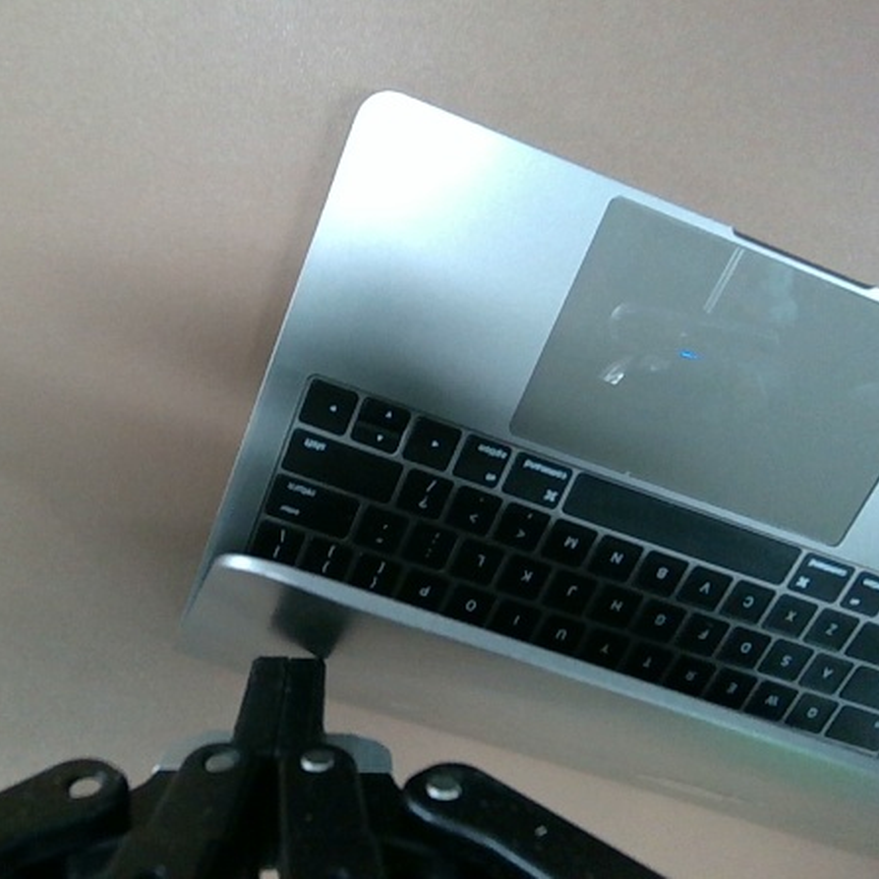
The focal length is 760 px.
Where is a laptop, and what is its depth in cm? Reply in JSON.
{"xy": [592, 490], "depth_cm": 27.0}
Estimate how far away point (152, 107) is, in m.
0.23
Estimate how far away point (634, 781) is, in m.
0.32
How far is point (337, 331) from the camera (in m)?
0.25
